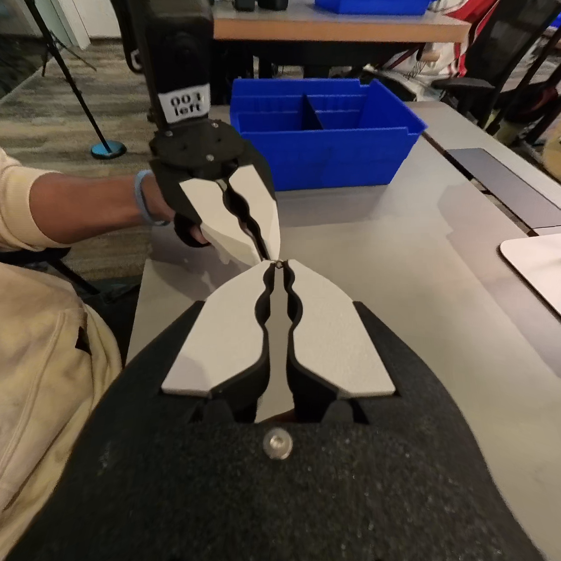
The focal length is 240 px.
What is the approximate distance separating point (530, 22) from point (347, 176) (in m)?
1.319

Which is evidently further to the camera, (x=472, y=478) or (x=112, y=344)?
(x=112, y=344)

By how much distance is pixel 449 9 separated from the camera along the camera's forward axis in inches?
28.46

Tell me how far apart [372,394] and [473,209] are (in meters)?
0.492

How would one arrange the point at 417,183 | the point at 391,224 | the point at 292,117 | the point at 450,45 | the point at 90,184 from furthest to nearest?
the point at 450,45
the point at 292,117
the point at 417,183
the point at 391,224
the point at 90,184

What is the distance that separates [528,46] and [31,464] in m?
1.793

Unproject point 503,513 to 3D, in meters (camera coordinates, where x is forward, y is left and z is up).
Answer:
(0.043, -0.041, -0.043)

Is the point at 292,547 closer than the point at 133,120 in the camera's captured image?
Yes

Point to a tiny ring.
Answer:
[279,264]

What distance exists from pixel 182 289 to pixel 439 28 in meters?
0.886

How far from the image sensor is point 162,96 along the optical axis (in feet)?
0.567

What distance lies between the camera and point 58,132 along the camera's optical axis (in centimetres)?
196.1

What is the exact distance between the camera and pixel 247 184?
0.628 ft

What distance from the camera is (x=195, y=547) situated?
0.037 m

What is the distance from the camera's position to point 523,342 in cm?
27.0

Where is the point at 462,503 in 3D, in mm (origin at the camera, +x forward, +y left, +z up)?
(42, -32, -39)

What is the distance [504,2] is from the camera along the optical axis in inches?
41.70

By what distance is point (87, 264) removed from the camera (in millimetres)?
1187
